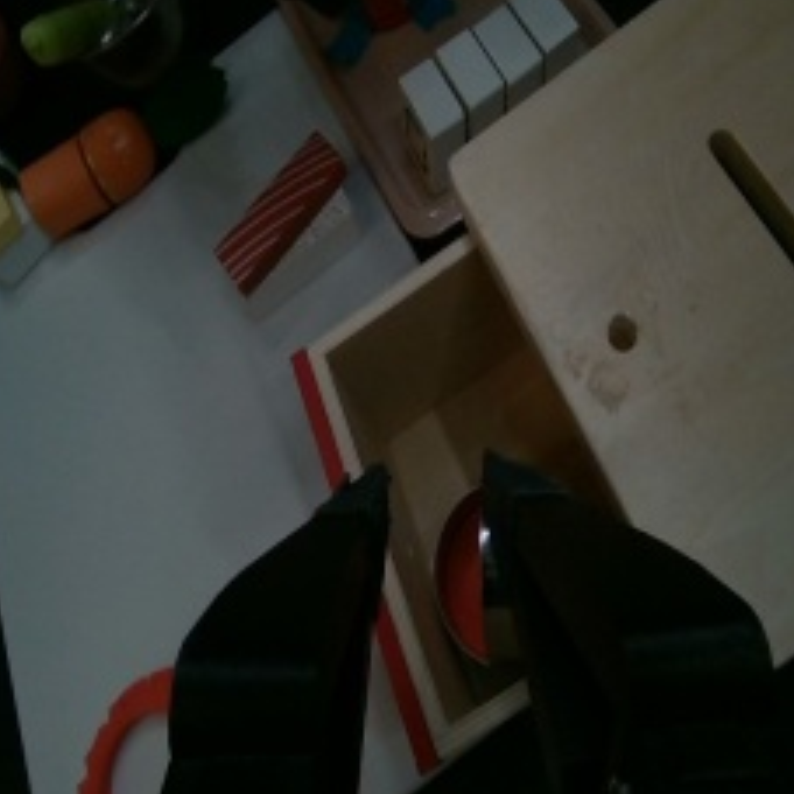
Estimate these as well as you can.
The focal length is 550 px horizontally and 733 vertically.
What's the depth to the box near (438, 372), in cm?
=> about 25.3 centimeters
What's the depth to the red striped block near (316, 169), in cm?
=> about 30.4 centimeters
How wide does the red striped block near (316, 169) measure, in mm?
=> about 28 millimeters
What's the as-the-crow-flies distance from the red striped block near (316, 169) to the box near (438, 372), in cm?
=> about 12.0 centimeters
